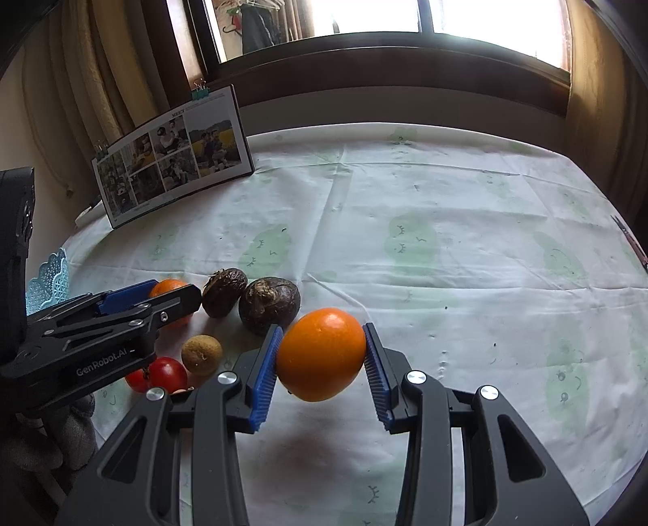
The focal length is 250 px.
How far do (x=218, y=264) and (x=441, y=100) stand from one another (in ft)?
2.094

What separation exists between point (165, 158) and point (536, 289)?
1.536ft

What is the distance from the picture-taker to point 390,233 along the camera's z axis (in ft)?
0.654

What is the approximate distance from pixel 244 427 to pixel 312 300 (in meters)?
0.111

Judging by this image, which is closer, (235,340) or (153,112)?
(235,340)

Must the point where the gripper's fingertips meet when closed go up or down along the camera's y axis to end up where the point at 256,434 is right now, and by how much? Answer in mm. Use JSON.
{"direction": "down", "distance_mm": 56}

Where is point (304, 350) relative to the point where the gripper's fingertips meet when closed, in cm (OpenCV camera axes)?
(-0.8, -0.4, -3.6)

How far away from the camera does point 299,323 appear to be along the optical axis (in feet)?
0.342

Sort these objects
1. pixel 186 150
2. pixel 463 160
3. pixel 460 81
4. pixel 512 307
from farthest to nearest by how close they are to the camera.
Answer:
pixel 460 81 → pixel 186 150 → pixel 463 160 → pixel 512 307

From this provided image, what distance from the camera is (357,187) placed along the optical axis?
0.255 m

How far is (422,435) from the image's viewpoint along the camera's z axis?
4.9 centimetres

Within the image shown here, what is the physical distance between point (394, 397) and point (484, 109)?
0.717 meters

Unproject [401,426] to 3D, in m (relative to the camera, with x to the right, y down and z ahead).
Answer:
(0.024, 0.049, 0.062)

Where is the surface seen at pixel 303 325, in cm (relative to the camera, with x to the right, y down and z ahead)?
(-0.8, 2.4, 10.1)

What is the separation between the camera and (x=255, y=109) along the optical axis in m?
0.593

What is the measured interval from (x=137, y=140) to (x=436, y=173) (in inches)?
17.15

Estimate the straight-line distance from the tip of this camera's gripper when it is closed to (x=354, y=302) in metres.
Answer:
0.040

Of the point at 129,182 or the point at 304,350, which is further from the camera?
the point at 129,182

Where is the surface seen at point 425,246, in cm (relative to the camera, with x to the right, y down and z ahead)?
(8.1, -1.6, 18.3)

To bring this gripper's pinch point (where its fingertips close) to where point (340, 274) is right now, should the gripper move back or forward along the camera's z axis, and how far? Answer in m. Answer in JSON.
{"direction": "forward", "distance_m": 0.050}

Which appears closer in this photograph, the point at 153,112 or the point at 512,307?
the point at 512,307

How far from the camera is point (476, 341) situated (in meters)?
0.124

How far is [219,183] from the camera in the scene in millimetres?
330

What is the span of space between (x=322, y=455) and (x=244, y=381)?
0.067 metres

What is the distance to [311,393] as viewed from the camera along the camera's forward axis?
93 mm

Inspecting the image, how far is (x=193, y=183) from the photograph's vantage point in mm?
325

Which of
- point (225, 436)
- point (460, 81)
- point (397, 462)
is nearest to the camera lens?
point (225, 436)
